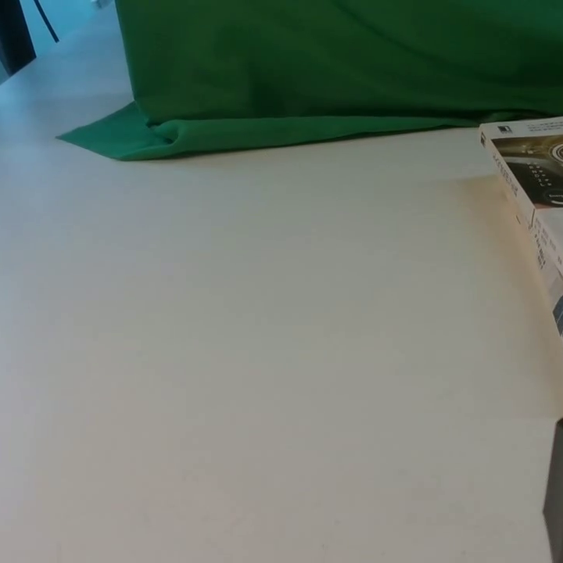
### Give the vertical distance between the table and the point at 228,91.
Approximately 4.1cm.

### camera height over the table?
Approximately 24.0cm.

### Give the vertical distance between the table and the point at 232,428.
Approximately 0.0cm.

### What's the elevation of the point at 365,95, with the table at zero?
Approximately 2.9cm.

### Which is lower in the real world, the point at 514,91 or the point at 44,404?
The point at 44,404.

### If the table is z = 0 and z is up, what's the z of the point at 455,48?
Approximately 6.7cm.

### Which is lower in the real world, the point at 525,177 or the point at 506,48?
The point at 525,177.

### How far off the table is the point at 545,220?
Approximately 4.3cm.

